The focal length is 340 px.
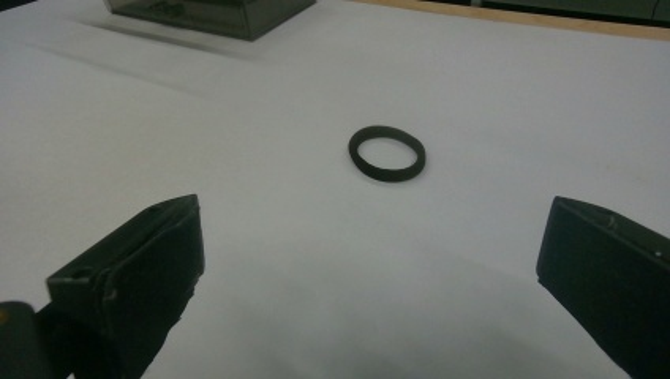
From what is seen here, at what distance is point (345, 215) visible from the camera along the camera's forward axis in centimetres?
18.8

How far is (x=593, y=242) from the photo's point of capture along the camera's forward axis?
0.238 ft

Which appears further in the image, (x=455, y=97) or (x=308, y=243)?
(x=455, y=97)

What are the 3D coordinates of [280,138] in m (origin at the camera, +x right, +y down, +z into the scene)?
(-0.037, -0.036, 0.239)

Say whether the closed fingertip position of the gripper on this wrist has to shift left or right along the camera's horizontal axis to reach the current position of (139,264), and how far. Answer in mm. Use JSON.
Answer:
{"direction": "left", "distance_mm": 45}

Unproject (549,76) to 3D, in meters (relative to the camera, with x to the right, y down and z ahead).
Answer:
(0.178, -0.093, 0.282)

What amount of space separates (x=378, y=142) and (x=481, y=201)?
0.249 feet

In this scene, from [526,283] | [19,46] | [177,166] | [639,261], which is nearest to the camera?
[639,261]

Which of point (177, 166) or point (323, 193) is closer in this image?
point (323, 193)

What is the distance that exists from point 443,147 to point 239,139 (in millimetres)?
139

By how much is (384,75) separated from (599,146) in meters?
0.165

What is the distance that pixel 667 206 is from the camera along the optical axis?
7.20 inches

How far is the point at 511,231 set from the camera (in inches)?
6.92

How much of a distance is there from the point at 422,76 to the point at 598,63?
0.153 meters

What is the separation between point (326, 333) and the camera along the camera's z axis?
0.143 m

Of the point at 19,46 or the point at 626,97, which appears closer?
the point at 626,97

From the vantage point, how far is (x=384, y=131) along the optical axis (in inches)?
9.16

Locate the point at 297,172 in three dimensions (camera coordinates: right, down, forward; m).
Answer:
(-0.023, -0.010, 0.214)

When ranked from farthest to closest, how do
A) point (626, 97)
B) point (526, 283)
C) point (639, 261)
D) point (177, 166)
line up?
point (626, 97)
point (177, 166)
point (526, 283)
point (639, 261)

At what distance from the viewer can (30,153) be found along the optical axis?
0.239 meters

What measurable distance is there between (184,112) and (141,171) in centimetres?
6.7

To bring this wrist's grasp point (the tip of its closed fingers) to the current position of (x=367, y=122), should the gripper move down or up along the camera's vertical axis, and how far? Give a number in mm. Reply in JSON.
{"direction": "up", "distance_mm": 55}

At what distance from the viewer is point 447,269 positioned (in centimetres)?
16.2

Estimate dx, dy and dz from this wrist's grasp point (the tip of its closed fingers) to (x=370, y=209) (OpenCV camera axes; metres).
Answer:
(0.011, 0.005, 0.078)

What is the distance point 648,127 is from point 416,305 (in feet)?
0.708

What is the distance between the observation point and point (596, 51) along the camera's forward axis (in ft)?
1.014

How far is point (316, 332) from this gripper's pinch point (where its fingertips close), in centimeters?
6.4
